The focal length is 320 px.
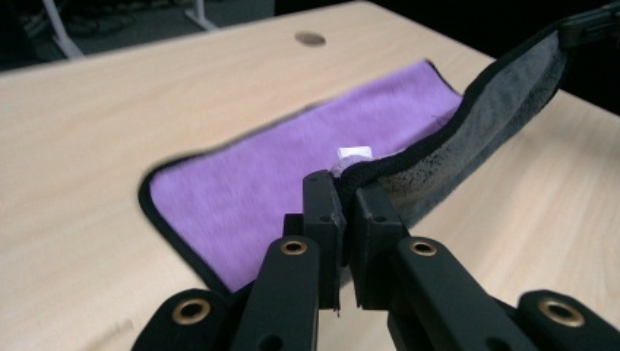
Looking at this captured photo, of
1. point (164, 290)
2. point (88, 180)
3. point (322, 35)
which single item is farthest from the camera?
point (322, 35)

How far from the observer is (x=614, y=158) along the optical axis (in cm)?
38.7

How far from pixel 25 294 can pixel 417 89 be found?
0.425 meters

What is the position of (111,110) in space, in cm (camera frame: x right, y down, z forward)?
(-19.6, -6.5, 31.2)

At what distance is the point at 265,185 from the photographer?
27.5cm

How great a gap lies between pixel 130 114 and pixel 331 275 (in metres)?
0.307

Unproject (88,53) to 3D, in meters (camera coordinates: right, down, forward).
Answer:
(-1.129, -0.624, 1.603)

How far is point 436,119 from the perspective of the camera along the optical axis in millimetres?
383

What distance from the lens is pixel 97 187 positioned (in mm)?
248

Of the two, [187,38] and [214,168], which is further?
[187,38]

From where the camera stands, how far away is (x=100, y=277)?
20.2cm

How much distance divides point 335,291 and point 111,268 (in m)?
0.187

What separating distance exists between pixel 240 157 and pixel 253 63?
17.9 cm

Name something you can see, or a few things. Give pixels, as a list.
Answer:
- small white tag (354, 151)

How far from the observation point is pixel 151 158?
0.907 ft

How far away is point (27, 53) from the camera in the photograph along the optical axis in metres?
1.295

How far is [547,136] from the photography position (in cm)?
40.1

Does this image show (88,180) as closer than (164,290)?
No
